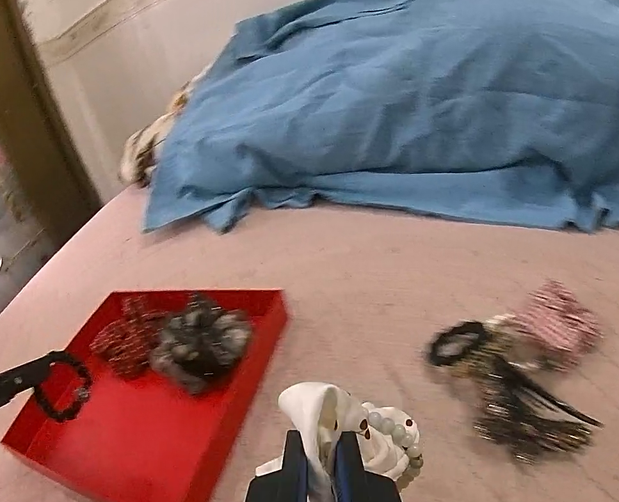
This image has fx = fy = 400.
Query: What's the camera's distance to point [52, 121]?
Result: about 1023 mm
Query: Point [183, 445] nearer to the lens than point [336, 263]? True or false?
Result: true
Query: Looking at this photo, is point [47, 170] farther from the camera than point [456, 148]? True or false?
Result: true
Query: From the camera, how far is point [420, 20]?
Result: about 554 mm
